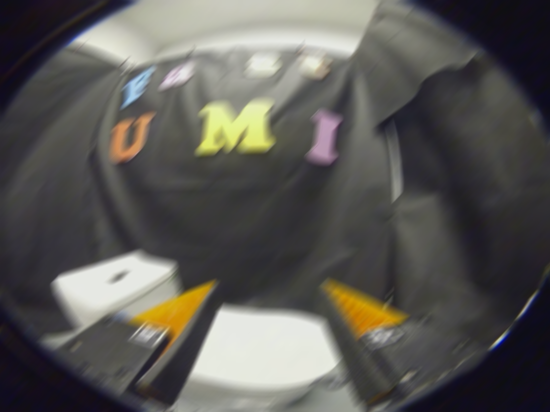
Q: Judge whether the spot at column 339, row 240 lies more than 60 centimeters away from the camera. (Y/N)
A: Y
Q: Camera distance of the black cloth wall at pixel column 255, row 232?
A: 102.7 centimeters
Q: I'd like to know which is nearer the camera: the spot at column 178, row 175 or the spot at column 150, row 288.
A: The spot at column 150, row 288
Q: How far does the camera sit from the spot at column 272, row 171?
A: 100.4 centimeters
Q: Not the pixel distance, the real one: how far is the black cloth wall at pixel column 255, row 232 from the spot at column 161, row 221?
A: 56.1 centimeters
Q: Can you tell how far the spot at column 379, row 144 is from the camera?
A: 89.0 centimeters
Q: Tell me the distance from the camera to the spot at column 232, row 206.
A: 100.9 centimeters
